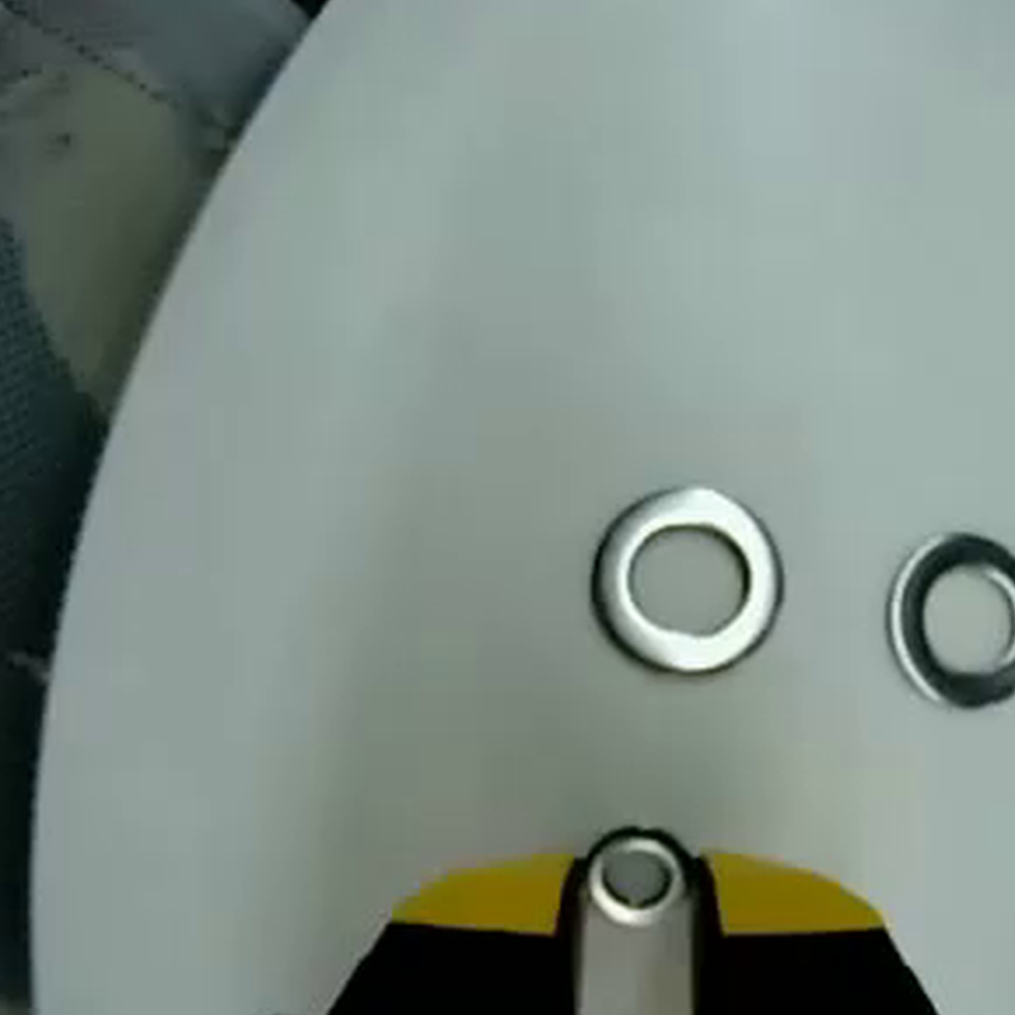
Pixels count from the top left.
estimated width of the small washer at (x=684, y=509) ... 3.5 cm
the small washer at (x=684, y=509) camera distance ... 14.3 cm
